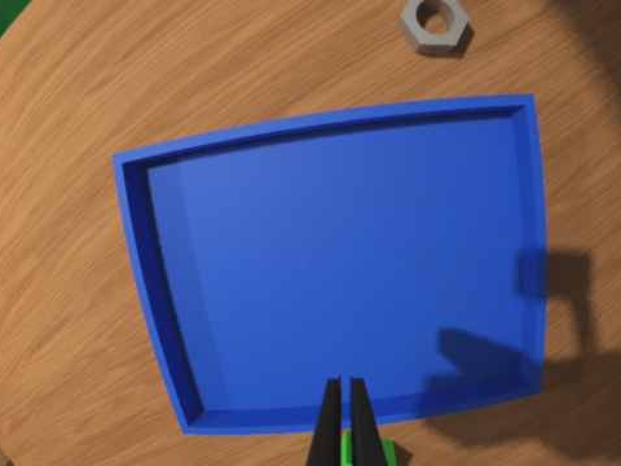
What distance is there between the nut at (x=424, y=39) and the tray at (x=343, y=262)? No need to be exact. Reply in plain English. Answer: Close to 15 cm.
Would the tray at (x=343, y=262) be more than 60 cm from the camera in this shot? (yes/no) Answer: no
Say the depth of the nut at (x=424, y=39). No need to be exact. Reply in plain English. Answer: Approximately 21 cm.
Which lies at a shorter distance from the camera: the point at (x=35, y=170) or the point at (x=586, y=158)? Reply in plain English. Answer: The point at (x=586, y=158) is the nearer one.
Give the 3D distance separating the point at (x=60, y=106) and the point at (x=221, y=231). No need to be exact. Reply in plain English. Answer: roughly 17 cm
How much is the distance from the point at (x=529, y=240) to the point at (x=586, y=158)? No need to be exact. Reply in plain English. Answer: I'd say 8 cm.
